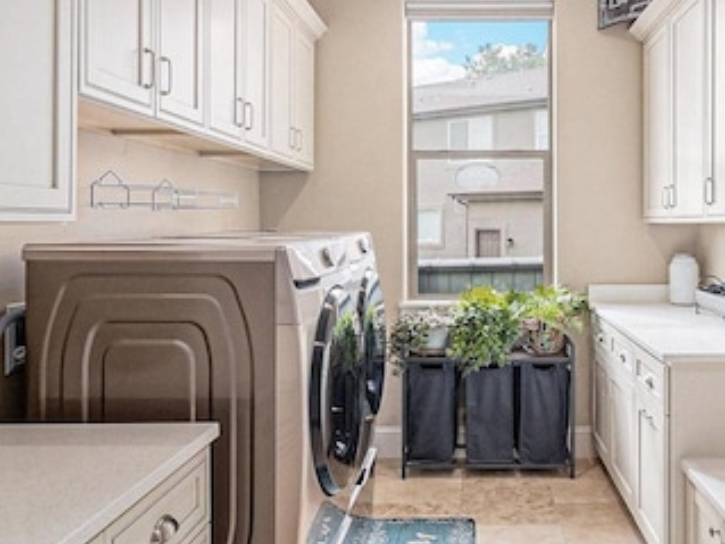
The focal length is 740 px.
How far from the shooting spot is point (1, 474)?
4.85 feet

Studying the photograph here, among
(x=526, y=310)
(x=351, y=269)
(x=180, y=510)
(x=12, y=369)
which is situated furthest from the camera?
(x=526, y=310)

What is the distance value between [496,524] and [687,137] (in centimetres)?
192

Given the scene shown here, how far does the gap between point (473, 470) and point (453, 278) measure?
3.66 feet

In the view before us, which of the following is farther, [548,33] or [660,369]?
[548,33]

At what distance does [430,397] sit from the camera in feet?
12.8

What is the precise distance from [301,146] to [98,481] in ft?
8.96

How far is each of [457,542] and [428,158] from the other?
2198 mm

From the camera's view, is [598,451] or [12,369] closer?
[12,369]

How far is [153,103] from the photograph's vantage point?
2.22 meters

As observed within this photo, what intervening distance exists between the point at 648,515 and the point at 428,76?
8.92 feet

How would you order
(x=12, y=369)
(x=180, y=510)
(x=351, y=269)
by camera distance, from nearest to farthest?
(x=180, y=510) < (x=12, y=369) < (x=351, y=269)

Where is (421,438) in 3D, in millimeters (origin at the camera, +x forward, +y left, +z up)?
(3903, -323, -873)

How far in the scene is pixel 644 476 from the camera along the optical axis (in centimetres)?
277

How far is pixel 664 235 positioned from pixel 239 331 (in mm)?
2959

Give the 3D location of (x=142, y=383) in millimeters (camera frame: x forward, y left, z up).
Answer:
(1899, 519, -269)

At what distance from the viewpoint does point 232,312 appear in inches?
72.8

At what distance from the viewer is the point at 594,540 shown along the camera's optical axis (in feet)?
9.74

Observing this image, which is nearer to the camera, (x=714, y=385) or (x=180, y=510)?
(x=180, y=510)

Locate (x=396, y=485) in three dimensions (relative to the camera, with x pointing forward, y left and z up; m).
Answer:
(3.78, -0.19, -1.08)

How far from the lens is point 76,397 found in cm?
193

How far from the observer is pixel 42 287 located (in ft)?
6.38

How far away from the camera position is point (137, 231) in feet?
9.59
